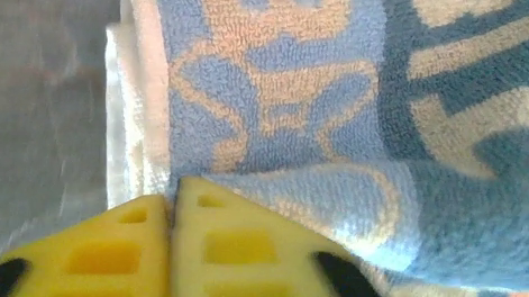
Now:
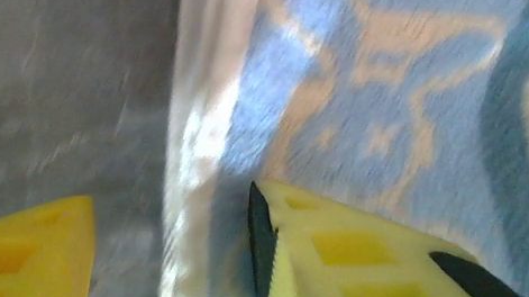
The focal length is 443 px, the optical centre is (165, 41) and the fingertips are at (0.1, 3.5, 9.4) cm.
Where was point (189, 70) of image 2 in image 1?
[120, 149]
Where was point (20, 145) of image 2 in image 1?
out of view
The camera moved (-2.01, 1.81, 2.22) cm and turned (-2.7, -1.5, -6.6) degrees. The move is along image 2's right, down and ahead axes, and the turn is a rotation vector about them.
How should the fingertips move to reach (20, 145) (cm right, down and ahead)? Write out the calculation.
In image 1: out of view, so can't triangulate
Estimated depth ≈ 10.4 cm
Right of the camera = (x - centre x) × depth / focal length = (20 - 165) × 10.4 / 443 = -3.4 cm
Down from the camera = (y - centre y) × depth / focal length = (145 - 41) × 10.4 / 443 = 2.4 cm
From the fingertips = (right, down, depth) - fingertips = (-3.4, 2.4, 10.4) - (0.1, 3.5, 9.4) = (-3.5, -1.1, 1.0) cm
Would the fingertips close on that exact spot? maybe
